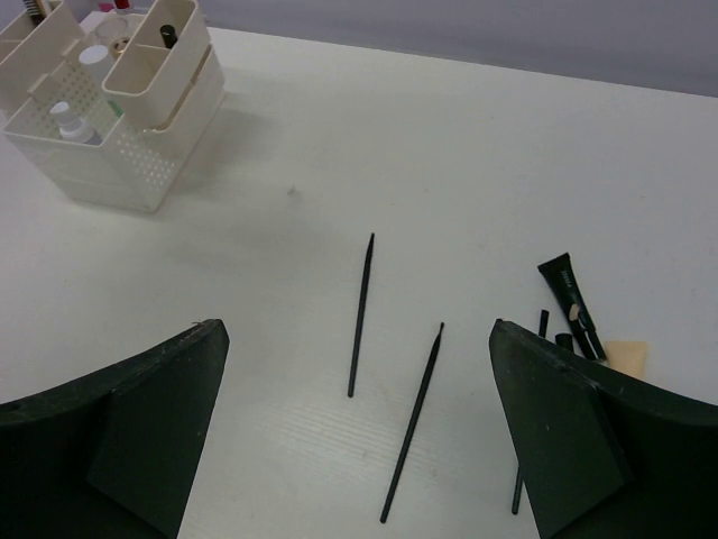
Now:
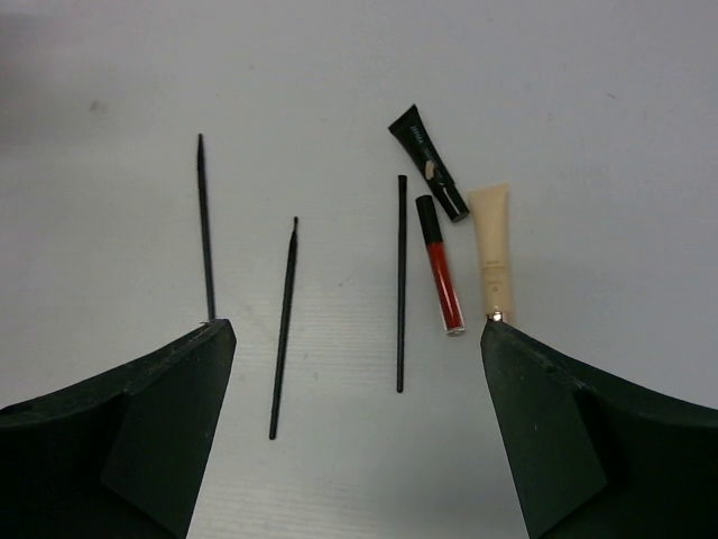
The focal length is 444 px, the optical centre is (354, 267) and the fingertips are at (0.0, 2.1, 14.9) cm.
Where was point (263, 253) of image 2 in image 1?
[407, 347]
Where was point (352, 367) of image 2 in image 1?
[470, 475]
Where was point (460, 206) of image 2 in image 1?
[599, 351]
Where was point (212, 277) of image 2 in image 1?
[358, 354]
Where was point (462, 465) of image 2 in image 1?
out of view
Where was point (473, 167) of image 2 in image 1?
[617, 323]
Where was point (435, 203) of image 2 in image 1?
[574, 343]
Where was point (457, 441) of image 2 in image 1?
out of view
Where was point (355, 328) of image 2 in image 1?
[478, 436]
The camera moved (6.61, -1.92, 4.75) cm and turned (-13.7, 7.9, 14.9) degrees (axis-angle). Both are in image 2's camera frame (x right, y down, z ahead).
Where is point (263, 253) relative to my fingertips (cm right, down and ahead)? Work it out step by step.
In image 1: (407, 347)
Lens distortion: small
Without the rotation = (407, 347) rotated by (13.7, -7.9, -14.9) degrees = (350, 233)
Shift in x = 350 - 263 = 87 px
Pixels from centre = 350 - 354 = -4 px
Depth = (focal length * move right - pixels from centre * move ahead) / shift = (444 * 6.61 - (-4) * 4.75) / 87 = (2934.84 - (-19)) / 87 = 2953.84 / 87 = 34.0 cm
Right of the camera = (x - centre x) * depth / focal length = (263 - 354) * 34.0 / 444 = -7.0 cm
Down from the camera = (y - centre y) * depth / focal length = (253 - 267) * 34.0 / 444 = -1.1 cm
From the fingertips = (right, down, depth) - fingertips = (-7.0, -1.1, 34.0) - (0.0, 2.1, 14.9) = (-7.0, -3.2, 19.1) cm
If I closed now, would that point be between the fingertips? no
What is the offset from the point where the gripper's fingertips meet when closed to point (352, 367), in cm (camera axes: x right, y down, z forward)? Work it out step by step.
In image 1: (470, 475)
Lens distortion: small
Without the rotation = (470, 475) rotated by (13.7, -7.9, -14.9) degrees = (433, 328)
Shift in x = 433 - 352 = 81 px
Pixels from centre = 433 - 354 = 79 px
Depth = (focal length * move right - pixels from centre * move ahead) / shift = (444 * 6.61 - 79 * 4.75) / 81 = (2934.84 - 375.25) / 81 = 2559.59 / 81 = 31.6 cm
Right of the camera = (x - centre x) * depth / focal length = (352 - 354) * 31.6 / 444 = -0.1 cm
Down from the camera = (y - centre y) * depth / focal length = (367 - 267) * 31.6 / 444 = 7.1 cm
From the fingertips = (right, down, depth) - fingertips = (-0.1, 7.1, 31.6) - (0.0, 2.1, 14.9) = (-0.1, 5.0, 16.7) cm
If I closed now, would that point be between the fingertips? no
